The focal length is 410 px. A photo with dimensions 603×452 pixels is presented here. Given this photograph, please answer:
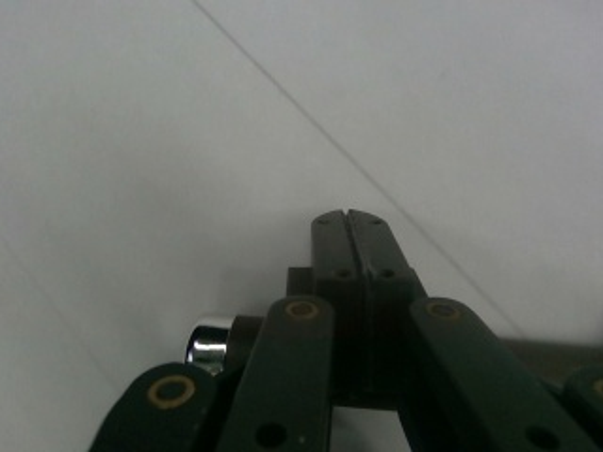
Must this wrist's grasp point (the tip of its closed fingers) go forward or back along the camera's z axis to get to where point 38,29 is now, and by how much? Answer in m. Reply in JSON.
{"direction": "forward", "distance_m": 0.019}

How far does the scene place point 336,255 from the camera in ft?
0.27

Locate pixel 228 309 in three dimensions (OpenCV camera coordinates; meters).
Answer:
(-0.020, 0.023, 0.114)

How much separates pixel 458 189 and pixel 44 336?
0.411 feet

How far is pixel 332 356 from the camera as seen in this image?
2.39 inches

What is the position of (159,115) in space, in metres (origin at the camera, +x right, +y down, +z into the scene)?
(-0.042, -0.033, 0.123)

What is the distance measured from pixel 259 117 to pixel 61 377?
94mm

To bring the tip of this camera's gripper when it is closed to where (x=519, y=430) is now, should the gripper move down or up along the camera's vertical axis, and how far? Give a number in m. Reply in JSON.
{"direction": "down", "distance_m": 0.017}

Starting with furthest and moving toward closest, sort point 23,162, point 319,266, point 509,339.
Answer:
point 23,162 → point 509,339 → point 319,266

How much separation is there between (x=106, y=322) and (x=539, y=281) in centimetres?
12.0

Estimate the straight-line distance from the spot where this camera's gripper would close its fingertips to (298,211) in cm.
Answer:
1.6

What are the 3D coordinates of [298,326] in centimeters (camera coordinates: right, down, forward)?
(0.0, 1.6, 6.7)

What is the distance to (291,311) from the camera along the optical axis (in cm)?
7.2

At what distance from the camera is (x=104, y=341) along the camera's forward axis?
11.8 centimetres

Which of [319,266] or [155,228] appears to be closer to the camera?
[319,266]

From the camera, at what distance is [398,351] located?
0.07 metres

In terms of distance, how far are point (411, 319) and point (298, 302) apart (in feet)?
0.07

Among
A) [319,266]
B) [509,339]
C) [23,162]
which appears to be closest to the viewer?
[319,266]

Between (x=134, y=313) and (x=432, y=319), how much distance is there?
0.09 metres

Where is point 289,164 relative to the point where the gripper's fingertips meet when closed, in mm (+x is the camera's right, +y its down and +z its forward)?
(-14, -24, 5)

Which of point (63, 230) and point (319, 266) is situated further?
point (63, 230)

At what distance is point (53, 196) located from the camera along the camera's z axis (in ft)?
0.41

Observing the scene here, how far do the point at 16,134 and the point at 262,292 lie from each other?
92 mm

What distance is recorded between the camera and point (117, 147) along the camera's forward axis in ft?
0.41

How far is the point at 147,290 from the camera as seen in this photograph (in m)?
0.12

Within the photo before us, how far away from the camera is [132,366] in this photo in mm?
116
